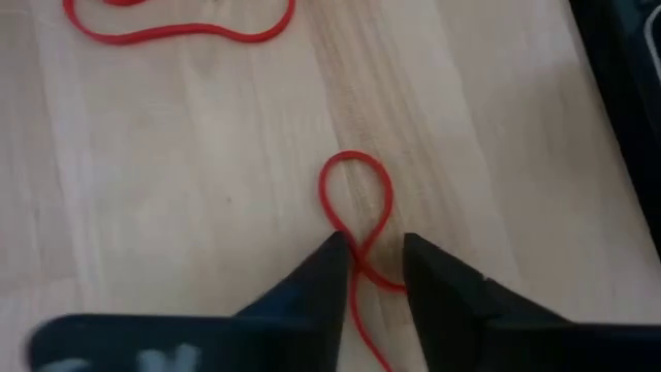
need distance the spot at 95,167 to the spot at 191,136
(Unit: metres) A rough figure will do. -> distance from the spot at 95,167 to the spot at 191,136 is roughly 0.03 meters
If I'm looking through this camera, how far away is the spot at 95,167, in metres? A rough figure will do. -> The spot at 95,167 has a depth from the camera of 0.10 meters.
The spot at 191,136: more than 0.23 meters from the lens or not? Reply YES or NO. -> NO
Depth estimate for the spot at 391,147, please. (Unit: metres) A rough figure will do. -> In camera coordinates, the spot at 391,147 has a depth of 0.11 meters.
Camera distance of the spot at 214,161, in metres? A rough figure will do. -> Relative to the camera, the spot at 214,161 sits at a depth of 0.11 meters.
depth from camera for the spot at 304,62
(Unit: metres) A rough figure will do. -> From the lens, the spot at 304,62 is about 0.11 meters away.
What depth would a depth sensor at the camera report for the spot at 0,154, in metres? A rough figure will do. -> The camera sees the spot at 0,154 at a depth of 0.10 meters.
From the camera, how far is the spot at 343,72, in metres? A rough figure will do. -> The spot at 343,72 is at a depth of 0.11 meters.
